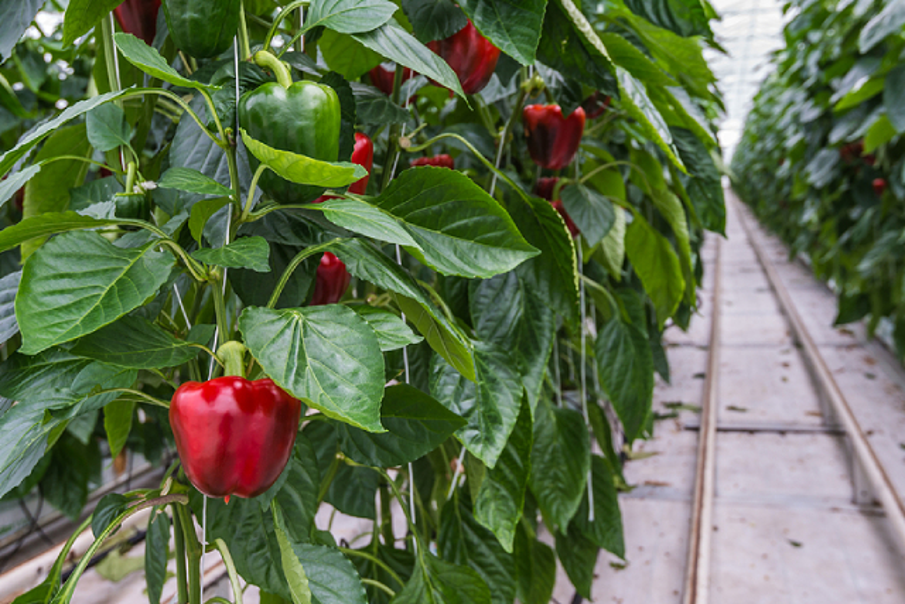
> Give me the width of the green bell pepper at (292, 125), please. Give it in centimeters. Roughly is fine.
7cm.
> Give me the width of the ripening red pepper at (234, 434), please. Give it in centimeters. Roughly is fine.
9cm.
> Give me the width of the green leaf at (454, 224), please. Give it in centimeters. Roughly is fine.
7cm.
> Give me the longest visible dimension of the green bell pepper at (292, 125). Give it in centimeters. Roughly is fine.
10cm.
